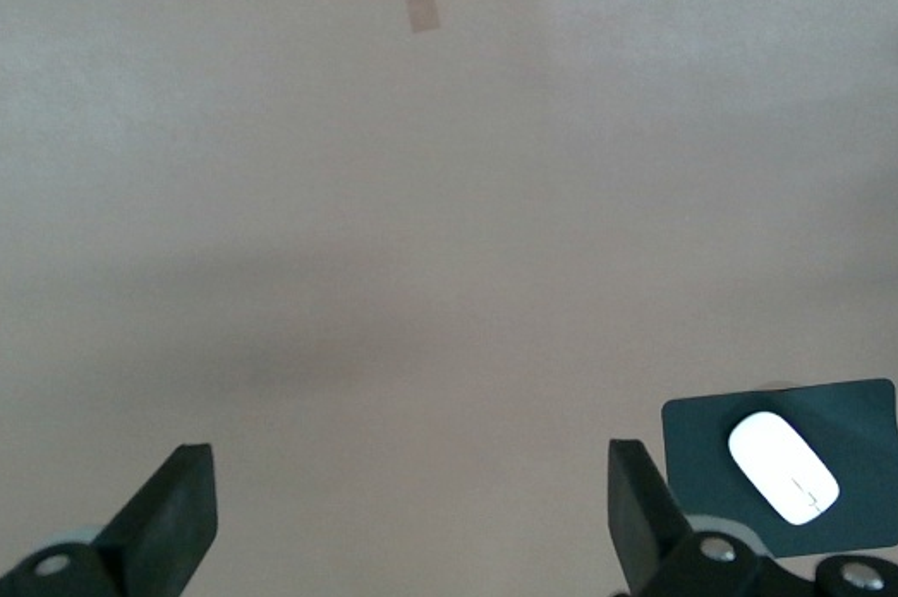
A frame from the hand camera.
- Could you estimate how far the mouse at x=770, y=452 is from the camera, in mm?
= 565
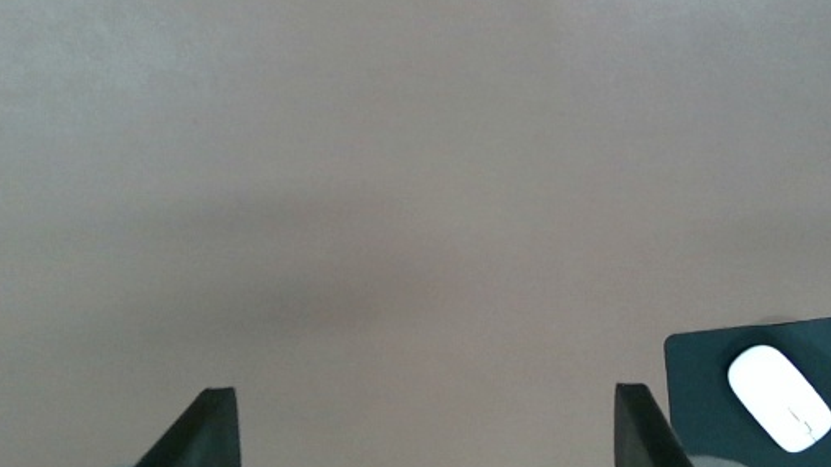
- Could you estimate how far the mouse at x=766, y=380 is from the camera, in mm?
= 565
